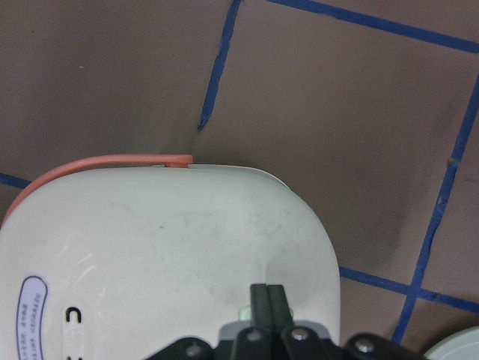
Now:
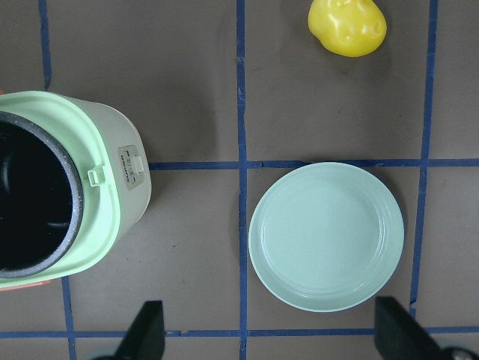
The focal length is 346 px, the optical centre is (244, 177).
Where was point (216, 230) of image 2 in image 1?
out of view
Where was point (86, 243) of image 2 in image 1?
out of view
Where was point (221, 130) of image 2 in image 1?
[401, 242]
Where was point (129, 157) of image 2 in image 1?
hidden
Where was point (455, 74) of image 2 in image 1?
out of view
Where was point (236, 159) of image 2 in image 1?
[408, 282]
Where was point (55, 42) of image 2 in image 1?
[229, 77]
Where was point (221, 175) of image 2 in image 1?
[381, 295]
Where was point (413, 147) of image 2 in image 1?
out of view
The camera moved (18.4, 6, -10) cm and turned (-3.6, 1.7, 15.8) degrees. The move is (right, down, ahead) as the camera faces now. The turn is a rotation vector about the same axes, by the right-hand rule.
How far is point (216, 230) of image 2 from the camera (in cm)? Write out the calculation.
Match in image 1: out of view, so can't triangulate
Depth by eye ≈ 47.3 cm
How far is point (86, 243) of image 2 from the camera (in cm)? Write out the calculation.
Match in image 1: out of view, so can't triangulate
Depth by eye ≈ 29.7 cm
